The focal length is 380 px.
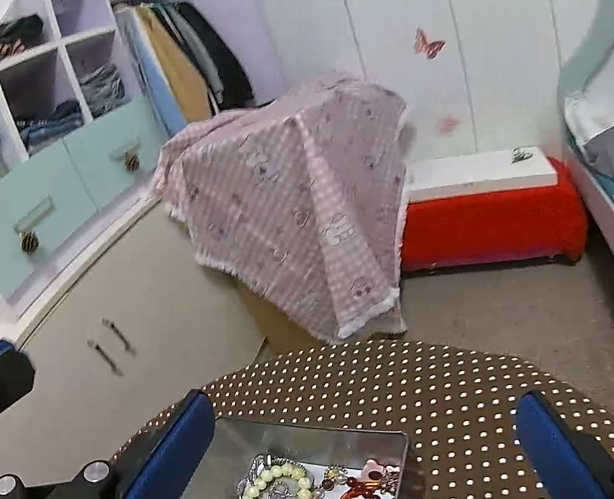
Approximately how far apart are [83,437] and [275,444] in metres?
0.707

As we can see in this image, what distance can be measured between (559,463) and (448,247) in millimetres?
1351

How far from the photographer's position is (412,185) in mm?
1359

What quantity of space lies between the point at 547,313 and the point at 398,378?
1.075 meters

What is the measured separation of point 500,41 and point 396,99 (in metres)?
0.482

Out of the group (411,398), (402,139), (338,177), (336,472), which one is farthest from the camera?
(402,139)

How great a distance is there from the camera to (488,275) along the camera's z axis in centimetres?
134.5

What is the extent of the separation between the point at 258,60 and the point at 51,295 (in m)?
1.165

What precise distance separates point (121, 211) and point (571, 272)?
1558 millimetres

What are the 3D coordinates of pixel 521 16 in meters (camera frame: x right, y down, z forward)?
(0.751, -0.910, 1.054)

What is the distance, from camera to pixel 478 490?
19.0 centimetres

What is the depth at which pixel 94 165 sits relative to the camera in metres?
0.924

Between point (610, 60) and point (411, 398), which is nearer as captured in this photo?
point (411, 398)

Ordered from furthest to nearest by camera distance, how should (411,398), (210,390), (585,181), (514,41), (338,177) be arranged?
(514,41) > (585,181) > (338,177) > (210,390) > (411,398)

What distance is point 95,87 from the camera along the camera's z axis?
3.214 ft

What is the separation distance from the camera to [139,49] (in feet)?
3.407

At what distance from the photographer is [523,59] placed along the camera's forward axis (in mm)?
1150

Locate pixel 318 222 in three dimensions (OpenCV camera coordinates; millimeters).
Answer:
(26, -65, 919)

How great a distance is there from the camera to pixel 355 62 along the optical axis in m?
1.386

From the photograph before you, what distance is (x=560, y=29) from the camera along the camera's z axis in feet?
3.328

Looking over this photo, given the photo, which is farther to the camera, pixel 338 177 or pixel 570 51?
pixel 570 51

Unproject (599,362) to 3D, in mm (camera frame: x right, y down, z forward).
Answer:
(860, 322, 839)

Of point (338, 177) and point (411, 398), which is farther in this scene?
point (338, 177)
